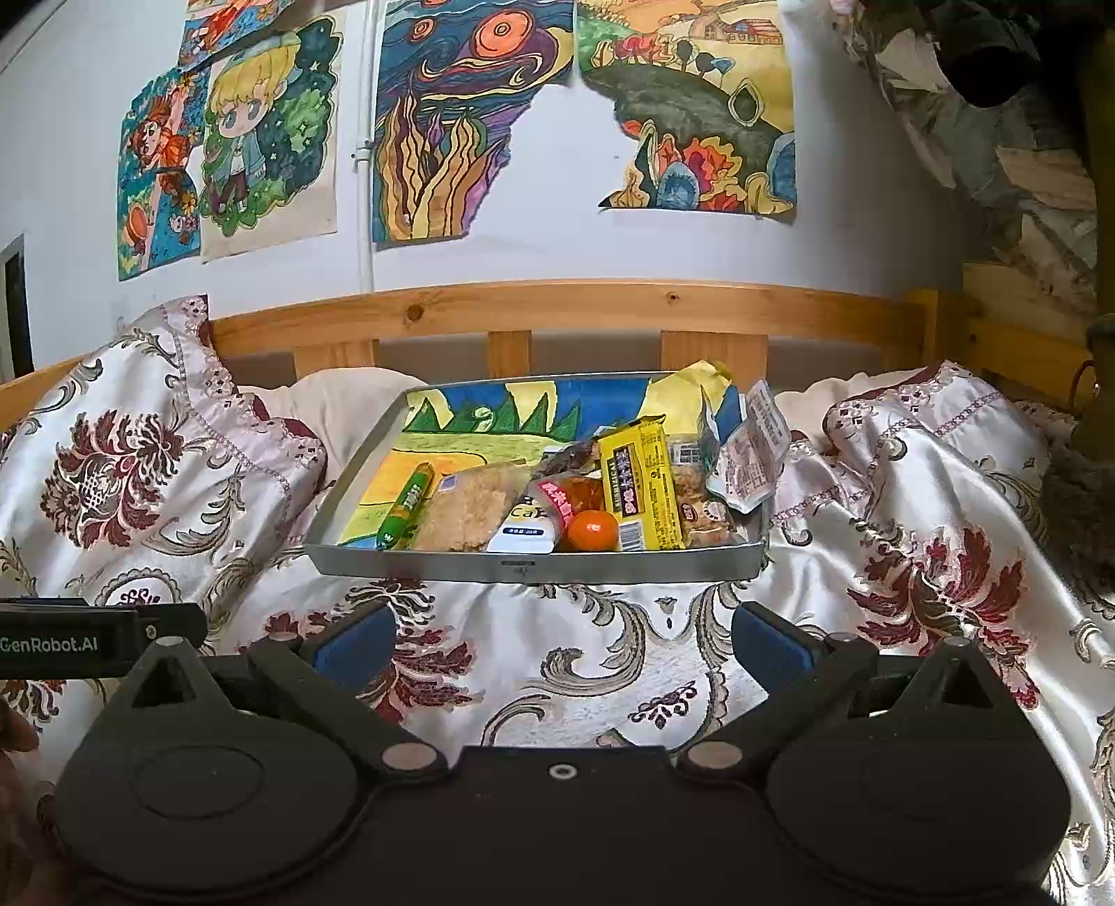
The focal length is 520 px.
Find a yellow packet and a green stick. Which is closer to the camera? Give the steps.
Yellow packet: at (640, 490), depth ~ 35.6 cm
Green stick: at (406, 507), depth ~ 40.3 cm
Comparison: 35.6 < 40.3
Answer: yellow packet
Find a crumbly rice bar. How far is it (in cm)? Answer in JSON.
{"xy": [469, 514], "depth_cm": 39.6}
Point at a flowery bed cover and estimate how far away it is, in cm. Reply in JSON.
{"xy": [906, 530], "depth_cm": 29.0}
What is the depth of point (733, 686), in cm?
25.7
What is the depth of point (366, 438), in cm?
49.4
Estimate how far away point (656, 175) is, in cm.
52.8
